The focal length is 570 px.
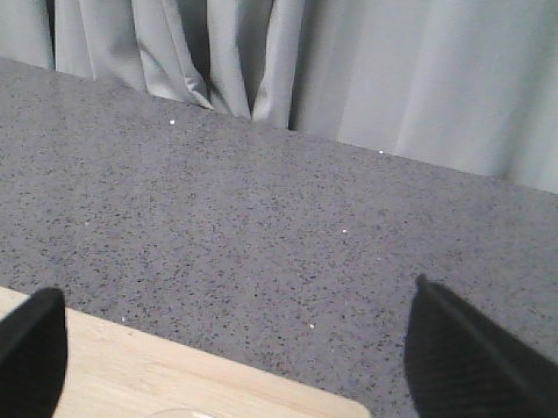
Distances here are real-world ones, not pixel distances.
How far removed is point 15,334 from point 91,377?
227 millimetres

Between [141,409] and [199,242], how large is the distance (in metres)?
0.157

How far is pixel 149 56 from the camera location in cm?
60.6

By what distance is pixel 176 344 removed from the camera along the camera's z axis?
325 mm

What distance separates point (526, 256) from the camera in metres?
0.469

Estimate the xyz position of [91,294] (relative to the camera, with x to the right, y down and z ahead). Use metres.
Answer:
(-0.123, 0.056, 0.371)

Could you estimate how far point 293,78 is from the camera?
0.565 metres

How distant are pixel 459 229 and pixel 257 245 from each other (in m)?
0.175

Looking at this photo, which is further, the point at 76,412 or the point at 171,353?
the point at 171,353

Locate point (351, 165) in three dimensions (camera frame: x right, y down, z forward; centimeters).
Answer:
(7.0, -4.2, 55.1)

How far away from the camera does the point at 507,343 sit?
9.4cm

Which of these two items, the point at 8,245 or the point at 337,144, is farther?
the point at 337,144

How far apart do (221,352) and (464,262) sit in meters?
0.210

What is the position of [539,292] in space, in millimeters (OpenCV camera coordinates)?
(189, 60, 435)

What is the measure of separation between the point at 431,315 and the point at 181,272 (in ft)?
1.010

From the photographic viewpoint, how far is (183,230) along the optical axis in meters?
0.437

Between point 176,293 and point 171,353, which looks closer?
point 171,353

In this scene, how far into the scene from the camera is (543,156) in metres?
0.560

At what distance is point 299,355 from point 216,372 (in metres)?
0.061

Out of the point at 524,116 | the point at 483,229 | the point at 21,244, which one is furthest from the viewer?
the point at 524,116

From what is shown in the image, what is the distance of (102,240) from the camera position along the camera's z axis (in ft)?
1.357

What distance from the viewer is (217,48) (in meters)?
0.559

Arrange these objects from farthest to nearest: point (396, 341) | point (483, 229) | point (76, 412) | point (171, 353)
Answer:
point (483, 229) > point (396, 341) > point (171, 353) > point (76, 412)
